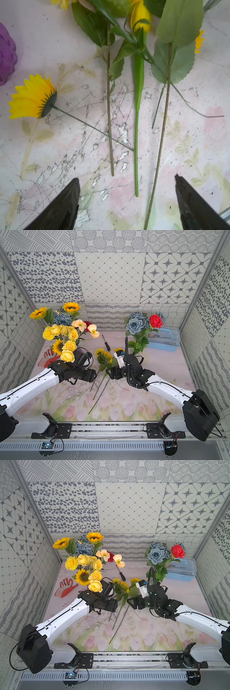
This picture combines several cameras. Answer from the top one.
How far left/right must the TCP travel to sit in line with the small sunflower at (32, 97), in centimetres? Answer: 12.1 cm left
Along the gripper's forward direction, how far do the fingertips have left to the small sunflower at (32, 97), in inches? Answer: 3.6 in
